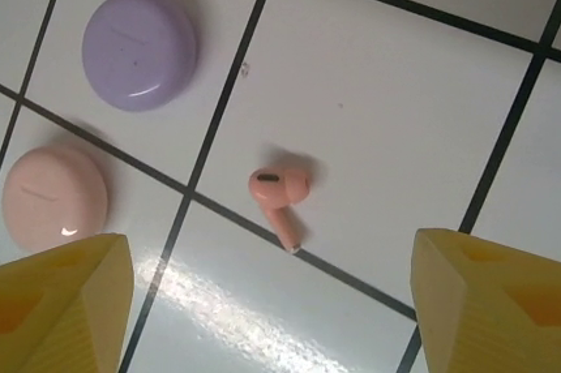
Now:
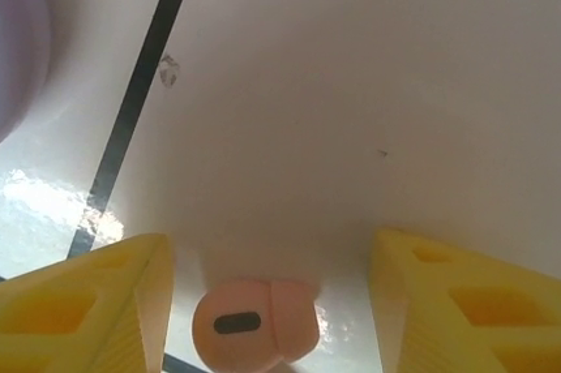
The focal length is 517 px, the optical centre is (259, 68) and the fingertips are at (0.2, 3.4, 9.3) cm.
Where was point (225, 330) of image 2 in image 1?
[261, 179]
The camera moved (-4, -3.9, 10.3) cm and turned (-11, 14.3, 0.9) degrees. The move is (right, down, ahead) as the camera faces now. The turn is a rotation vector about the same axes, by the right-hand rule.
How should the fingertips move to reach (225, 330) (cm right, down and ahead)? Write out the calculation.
In image 1: (261, 179)
Lens distortion: small
Corrected for the turn = (261, 179) rotated by (11, -14.3, -0.9) degrees = (131, 80)
Disparity in y = 80 - 330 = -250 px
Pixels from centre = 80 - 68 = 12 px
Depth = (focal length × move down - pixels from centre × move ahead) / disparity = (517 × (-3.9) - 12 × 10.3) / (-250) = (-2016.3 - 123.6) / (-250) = -2139.9 / (-250) = 8.6 cm
Right of the camera = (x - centre x) × depth / focal length = (225 - 259) × 8.6 / 517 = -0.6 cm
Down from the camera = (y - centre y) × depth / focal length = (330 - 68) × 8.6 / 517 = 4.4 cm
Offset = (right, down, depth) - fingertips = (-0.6, 4.4, 8.6) - (0.2, 3.4, 9.3) = (-0.8, 1.0, -0.7) cm
Is that point where the fingertips would close? yes
